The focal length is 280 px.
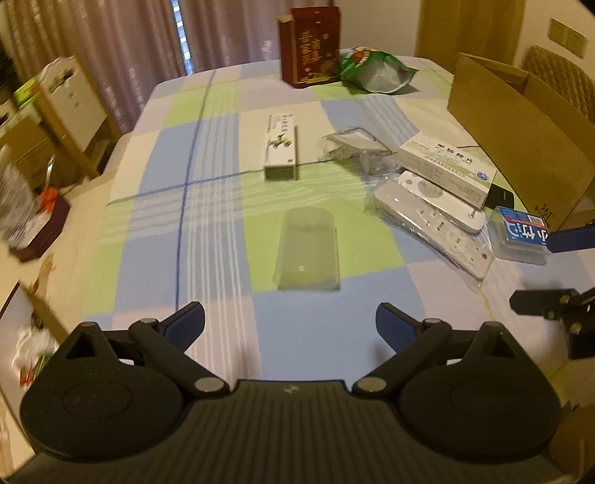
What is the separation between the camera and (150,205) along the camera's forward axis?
0.306m

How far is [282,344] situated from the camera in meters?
0.203

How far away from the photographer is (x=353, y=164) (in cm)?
33.0

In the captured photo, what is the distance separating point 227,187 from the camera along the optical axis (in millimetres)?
316

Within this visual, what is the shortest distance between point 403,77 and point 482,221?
352 millimetres

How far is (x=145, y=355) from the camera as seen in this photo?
71mm

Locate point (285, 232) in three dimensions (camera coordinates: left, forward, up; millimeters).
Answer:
(5, 268, 5)

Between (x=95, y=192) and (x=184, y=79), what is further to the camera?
(x=95, y=192)

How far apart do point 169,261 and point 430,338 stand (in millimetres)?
243

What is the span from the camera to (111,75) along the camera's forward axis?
3.472 ft

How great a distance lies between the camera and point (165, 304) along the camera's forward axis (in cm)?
22.7

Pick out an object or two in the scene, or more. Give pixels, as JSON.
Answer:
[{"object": "clear plastic case", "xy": [308, 250]}]

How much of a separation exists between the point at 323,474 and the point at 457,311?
22.2cm

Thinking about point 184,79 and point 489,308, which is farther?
point 184,79

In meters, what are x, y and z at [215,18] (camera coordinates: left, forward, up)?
(0.382, 1.029, 1.095)

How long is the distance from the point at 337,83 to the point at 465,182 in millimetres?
351

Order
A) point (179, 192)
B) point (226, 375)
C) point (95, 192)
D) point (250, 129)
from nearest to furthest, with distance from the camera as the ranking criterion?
point (226, 375) < point (179, 192) < point (250, 129) < point (95, 192)

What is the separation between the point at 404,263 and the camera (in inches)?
9.43
